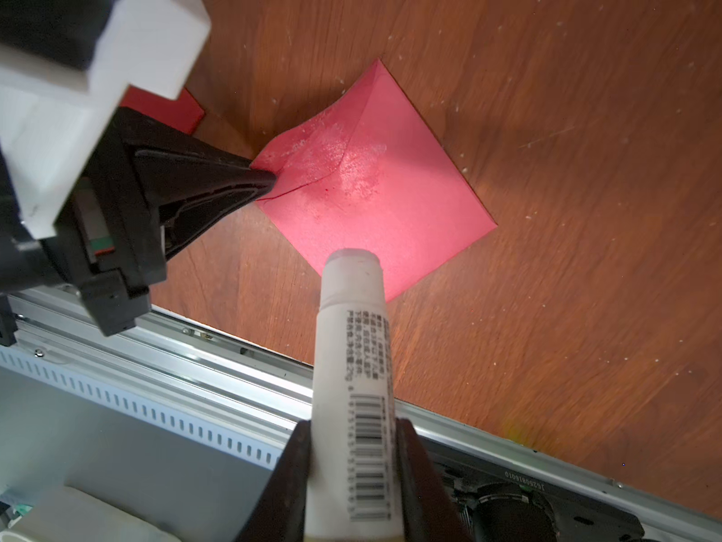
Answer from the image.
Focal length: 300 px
The image puts the glue stick @ (351,351) at a depth of 8.4 centimetres.
The distance separating the glue stick @ (351,351) and the envelope @ (385,210) is roughly 11.5 centimetres.
From the viewpoint of this photo, the envelope @ (385,210) is 18.4 centimetres away.
Point (566,378) is at a depth of 20.9 centimetres.
Between point (488,44) and point (266,342), the more distant from the lens is point (266,342).
